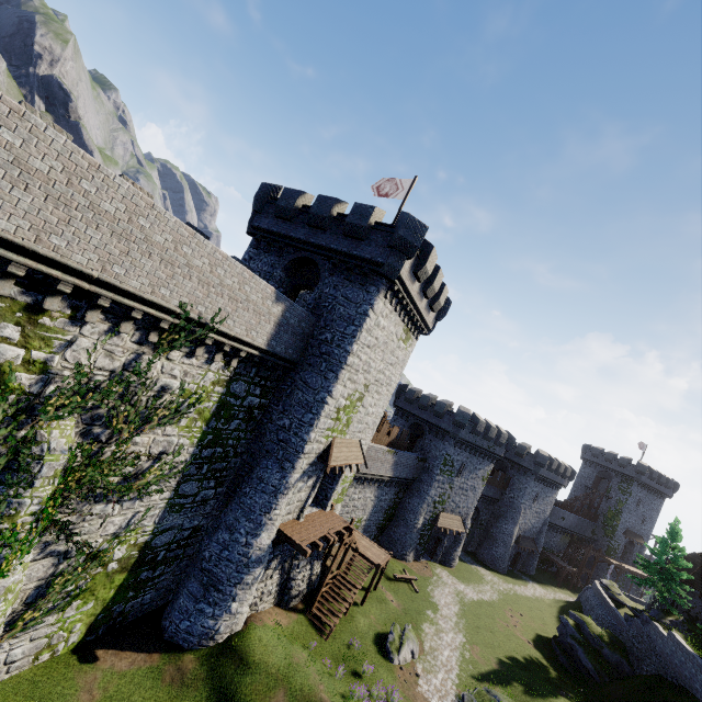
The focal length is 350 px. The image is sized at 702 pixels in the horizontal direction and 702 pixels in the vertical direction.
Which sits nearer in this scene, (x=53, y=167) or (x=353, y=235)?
(x=53, y=167)

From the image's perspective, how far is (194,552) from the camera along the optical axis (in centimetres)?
1811

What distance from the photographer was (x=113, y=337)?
423 inches

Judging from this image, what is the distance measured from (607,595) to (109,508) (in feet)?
188

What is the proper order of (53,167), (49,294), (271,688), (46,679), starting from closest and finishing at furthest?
(53,167), (49,294), (46,679), (271,688)

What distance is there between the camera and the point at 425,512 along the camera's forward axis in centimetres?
3816

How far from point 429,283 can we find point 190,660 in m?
22.3

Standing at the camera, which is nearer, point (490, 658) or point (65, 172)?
point (65, 172)

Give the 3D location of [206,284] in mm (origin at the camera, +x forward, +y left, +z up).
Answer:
(12234, 5028, 2313)

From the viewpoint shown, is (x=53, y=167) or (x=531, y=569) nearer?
(x=53, y=167)

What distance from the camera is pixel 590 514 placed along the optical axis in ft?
206

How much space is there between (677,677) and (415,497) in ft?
72.8

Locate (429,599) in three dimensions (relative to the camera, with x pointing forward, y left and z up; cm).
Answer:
(3183, -711, -2253)

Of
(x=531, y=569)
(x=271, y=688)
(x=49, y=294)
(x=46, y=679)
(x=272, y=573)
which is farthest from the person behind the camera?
(x=531, y=569)

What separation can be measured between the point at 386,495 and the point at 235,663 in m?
22.4

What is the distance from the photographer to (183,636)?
51.8 feet

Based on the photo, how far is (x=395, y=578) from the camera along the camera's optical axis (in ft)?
105

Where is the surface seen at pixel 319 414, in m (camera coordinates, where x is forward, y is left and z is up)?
(17.72, 1.58, -3.18)

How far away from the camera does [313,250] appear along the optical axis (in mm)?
19750

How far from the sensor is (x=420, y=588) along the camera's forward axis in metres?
33.0

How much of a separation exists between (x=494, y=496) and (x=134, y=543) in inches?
1890

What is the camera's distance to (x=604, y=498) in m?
64.7

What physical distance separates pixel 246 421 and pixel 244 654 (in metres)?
10.5
